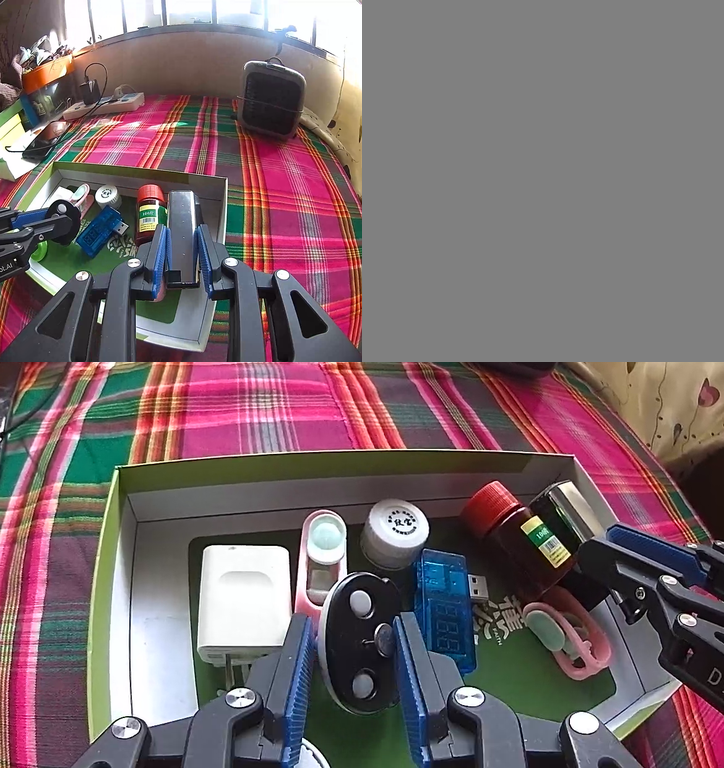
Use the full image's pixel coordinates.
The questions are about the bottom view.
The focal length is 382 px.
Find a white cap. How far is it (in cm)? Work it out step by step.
Pixel: (395, 524)
Edge pixels: (364, 526), (424, 544)
Apparent size = sqrt((424 - 364)**2 + (544 - 526)**2) = 63 px
Actual size ~ 2.6 cm
Distance = focal length * actual size / apparent size = 382 * 2.6 / 63 = 15.8 cm
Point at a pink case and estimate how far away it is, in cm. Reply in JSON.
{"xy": [320, 558], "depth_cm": 13.8}
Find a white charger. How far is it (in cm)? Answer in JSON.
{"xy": [243, 601], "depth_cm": 12.3}
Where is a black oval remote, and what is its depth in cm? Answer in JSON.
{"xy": [360, 644], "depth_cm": 11.1}
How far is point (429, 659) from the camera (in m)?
0.09
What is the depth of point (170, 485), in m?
0.14
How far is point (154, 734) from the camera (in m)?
0.07
